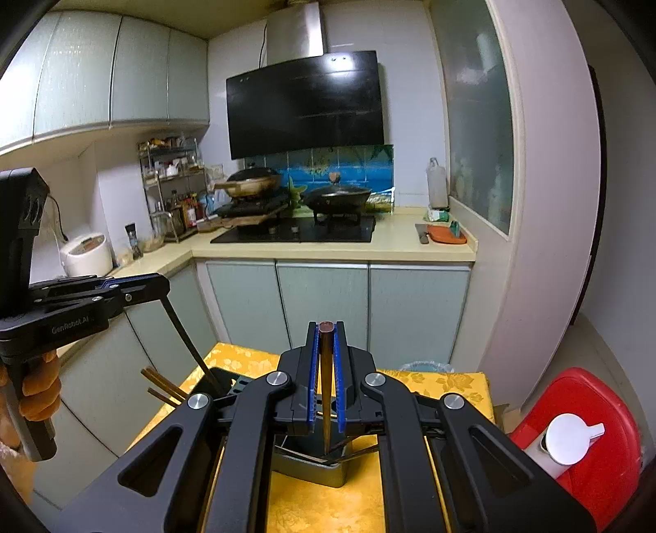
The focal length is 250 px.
The spot at column 232, row 273 or the spot at column 206, row 224, farther from camera?
Options: the spot at column 232, row 273 | the spot at column 206, row 224
Answer: the spot at column 206, row 224
Relative to the camera, is the spot at column 412, row 256 farther off than the spot at column 265, row 211?
Options: Yes | No
Answer: No
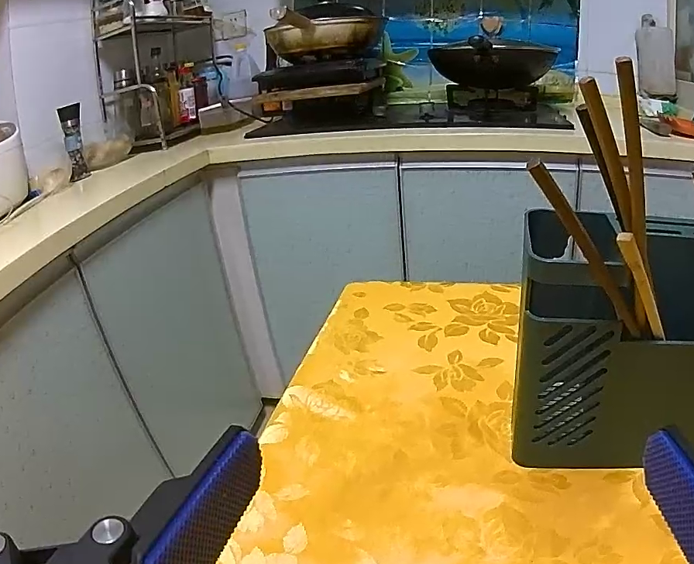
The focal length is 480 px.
The spot at column 200, row 210 or the spot at column 479, row 493, farther from camera?
Options: the spot at column 479, row 493 | the spot at column 200, row 210
Answer: the spot at column 200, row 210
Relative to the camera, is the spot at column 543, row 493 farther off than the spot at column 139, row 445?
Options: No | Yes
Answer: No
